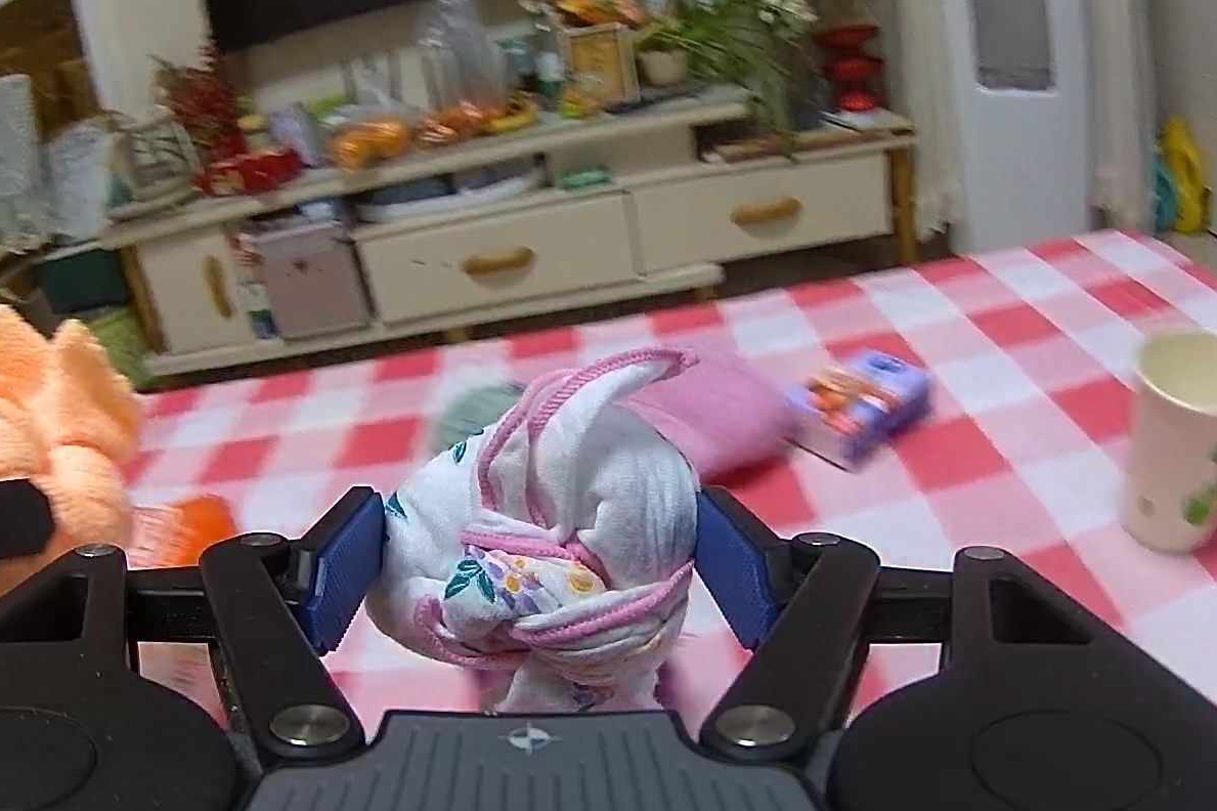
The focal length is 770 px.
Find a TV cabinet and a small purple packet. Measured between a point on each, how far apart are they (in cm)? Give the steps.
TV cabinet: at (529, 225), depth ≈ 140.4 cm
Small purple packet: at (862, 410), depth ≈ 34.1 cm
Offset across the image ≈ 28.8 cm
Depth offset = 140.4 - 34.1 = 106.3 cm
Total distance = √(offset across the image² + depth offset²) = √(28.8² + 106.3²) = 110.1 cm
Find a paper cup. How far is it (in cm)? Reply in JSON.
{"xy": [1194, 456], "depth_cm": 19.5}
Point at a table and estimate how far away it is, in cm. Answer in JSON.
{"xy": [1014, 457], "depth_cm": 30.9}
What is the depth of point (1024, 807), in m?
0.04
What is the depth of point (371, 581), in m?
0.12
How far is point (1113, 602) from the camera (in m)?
0.22
